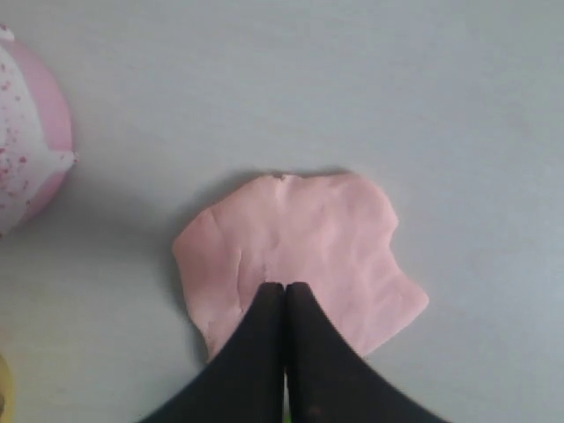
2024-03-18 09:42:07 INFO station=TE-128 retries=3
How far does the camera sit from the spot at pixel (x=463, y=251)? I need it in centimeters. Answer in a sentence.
The camera is 14.9 cm from the spot at pixel (x=463, y=251).
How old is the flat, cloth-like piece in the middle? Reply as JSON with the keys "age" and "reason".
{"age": null, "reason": "The photo can't show how old it is."}
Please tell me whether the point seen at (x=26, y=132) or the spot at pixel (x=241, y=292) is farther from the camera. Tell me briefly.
Looks like the spot at pixel (x=241, y=292).
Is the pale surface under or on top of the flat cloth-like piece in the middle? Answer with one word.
Under
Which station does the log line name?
TE-128
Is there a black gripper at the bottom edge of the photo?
Yes, there is.
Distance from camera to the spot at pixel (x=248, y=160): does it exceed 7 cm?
yes
